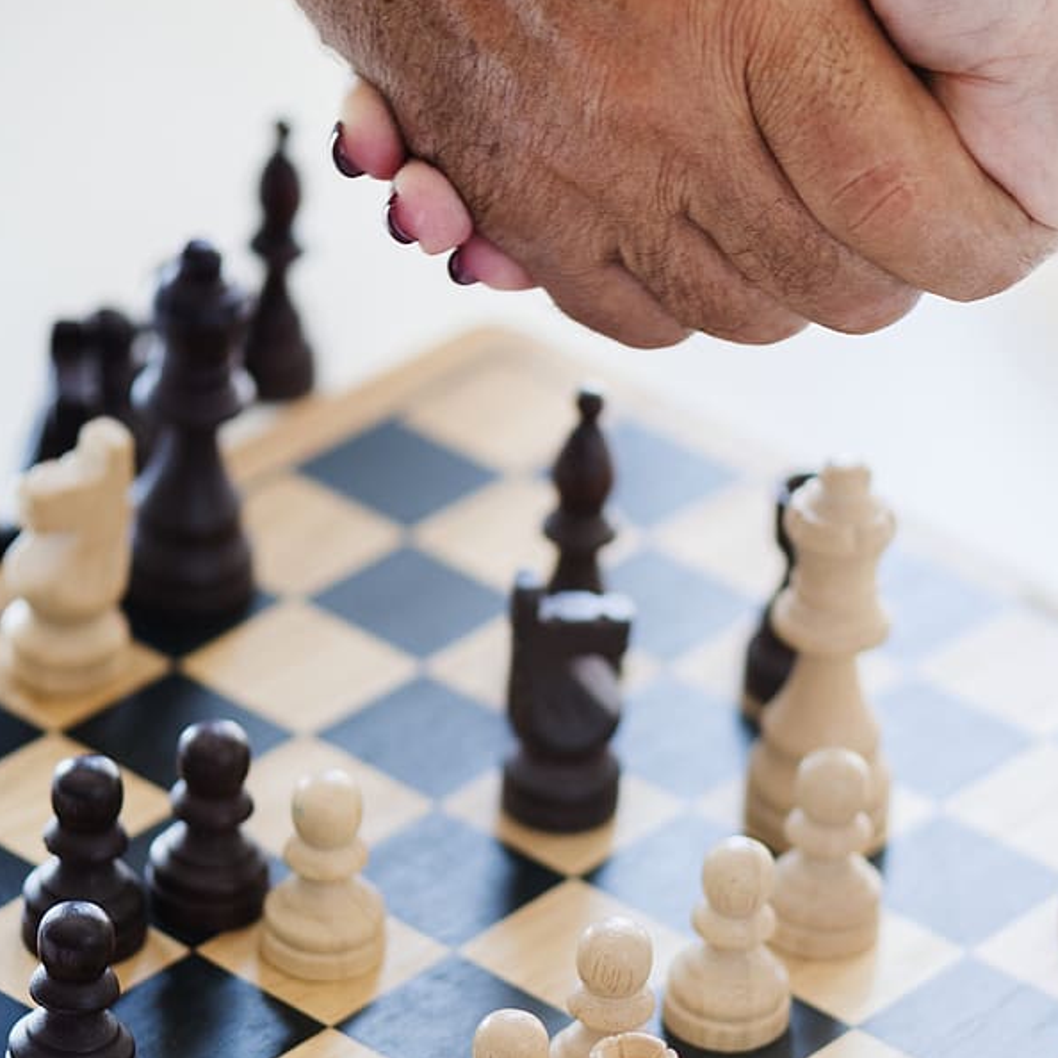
* **bigger (the black chess piece located at <189, 451> or the white chess piece located at <72, 565>):** The black chess piece
* **the chess piece located at <821, 649> length:** 8 cm
* **spatial distance the chess piece located at <821, 649> to the white chess piece located at <72, 565>:** 15 cm
